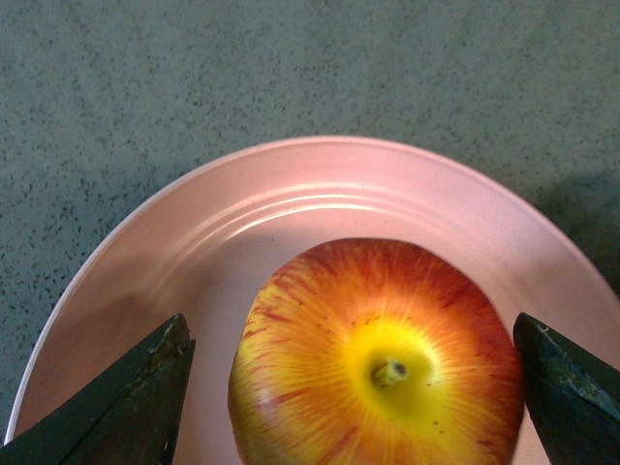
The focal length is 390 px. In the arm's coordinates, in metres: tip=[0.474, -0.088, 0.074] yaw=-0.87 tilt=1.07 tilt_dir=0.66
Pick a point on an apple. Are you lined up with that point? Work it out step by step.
Apple: at (375, 357)
Where the gripper would land, going straight down: (343, 319)
Offset right in the image ≈ 0.005 m
Offset up in the image ≈ -0.013 m
Image right, in the arm's axes = (cos(yaw), sin(yaw)) = (cos(-0.87), sin(-0.87)) = (0.645, -0.764)
Image up, in the arm's axes = (-sin(yaw), cos(yaw)) = (0.764, 0.645)
Move = offset right × image right + offset up × image up = 0.005 × (0.645, -0.764) + (-0.013) × (0.764, 0.645) = (-0.007, -0.012) m
New position = tip + move = (0.474, -0.088) + (-0.007, -0.012) = (0.467, -0.100) m
Distance to move = √((-0.007)² + (-0.012)²) = 0.014 m
Lined up (within 0.02 m)? 0.014 < 0.02, so yes
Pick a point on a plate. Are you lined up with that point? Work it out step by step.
Plate: at (195, 254)
Where the gripper would land, going straight down: (343, 319)
Offset right in the image ≈ -0.049 m
Offset up in the image ≈ 0.038 m
Image right, in the arm's axes = (cos(yaw), sin(yaw)) = (cos(-0.87), sin(-0.87)) = (0.645, -0.764)
Image up, in the arm's axes = (-sin(yaw), cos(yaw)) = (0.764, 0.645)
Move = offset right × image right + offset up × image up = -0.049 × (0.645, -0.764) + 0.038 × (0.764, 0.645) = (-0.003, 0.062) m
New position = tip + move = (0.474, -0.088) + (-0.003, 0.062) = (0.471, -0.026) m
Distance to move = √((-0.003)² + 0.062²) = 0.062 m
Lined up (within 0.02 m)? 0.062 ≥ 0.02, so no
